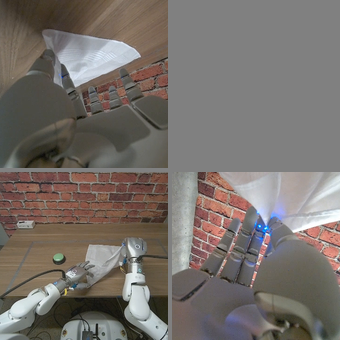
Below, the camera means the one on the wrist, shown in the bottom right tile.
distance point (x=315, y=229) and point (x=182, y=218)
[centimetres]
Around 86.8 centimetres.
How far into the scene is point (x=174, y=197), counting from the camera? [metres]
0.609 metres, roughly.
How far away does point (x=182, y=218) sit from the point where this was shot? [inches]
28.0 inches from the camera.
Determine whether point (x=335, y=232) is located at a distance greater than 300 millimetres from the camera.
yes
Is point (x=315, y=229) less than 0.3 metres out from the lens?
no
